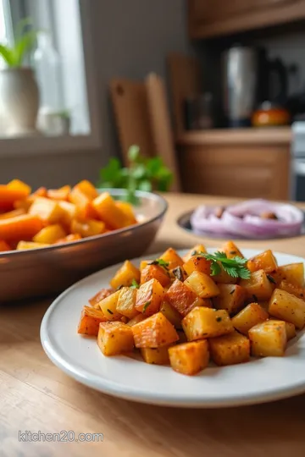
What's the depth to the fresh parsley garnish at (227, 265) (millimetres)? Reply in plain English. Approximately 413 mm.
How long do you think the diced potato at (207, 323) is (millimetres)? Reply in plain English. Probably 26 mm.
